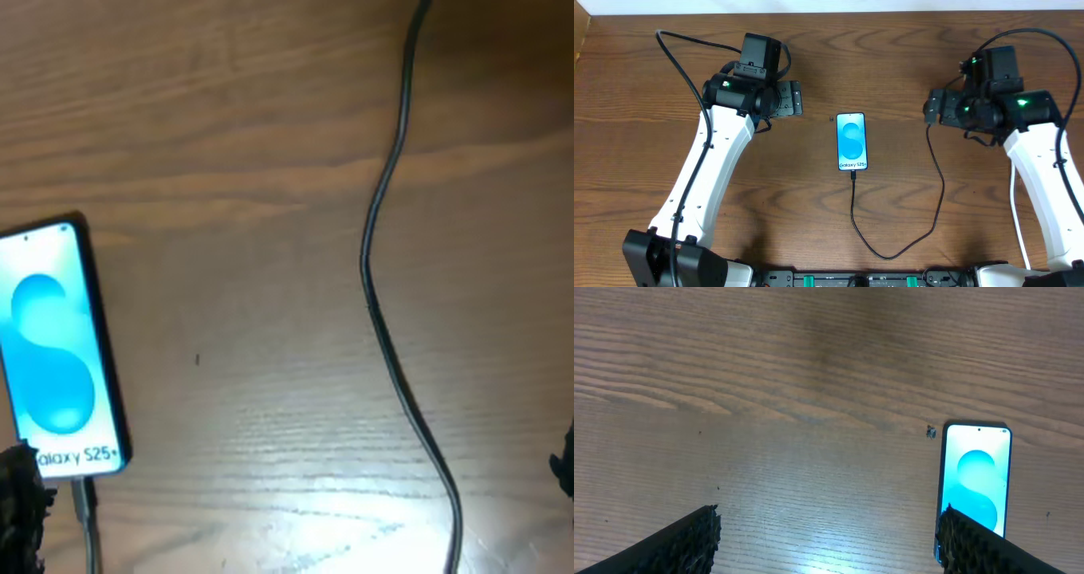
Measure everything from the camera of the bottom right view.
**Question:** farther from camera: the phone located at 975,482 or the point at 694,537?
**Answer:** the phone located at 975,482

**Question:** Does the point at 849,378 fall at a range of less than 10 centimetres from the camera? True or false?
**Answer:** false

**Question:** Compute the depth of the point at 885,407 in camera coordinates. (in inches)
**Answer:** 11.4 inches

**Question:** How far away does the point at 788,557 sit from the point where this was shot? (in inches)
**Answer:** 11.3 inches

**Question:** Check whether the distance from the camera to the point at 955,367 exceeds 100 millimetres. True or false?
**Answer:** true

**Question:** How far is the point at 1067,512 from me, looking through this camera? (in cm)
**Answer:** 29.6 centimetres

